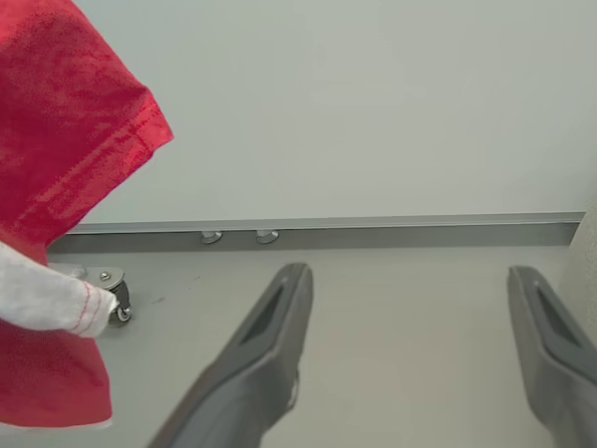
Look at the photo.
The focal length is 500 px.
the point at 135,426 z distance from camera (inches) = 25.3
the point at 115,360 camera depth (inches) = 29.0
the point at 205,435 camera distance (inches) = 2.8
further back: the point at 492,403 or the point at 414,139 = point at 414,139
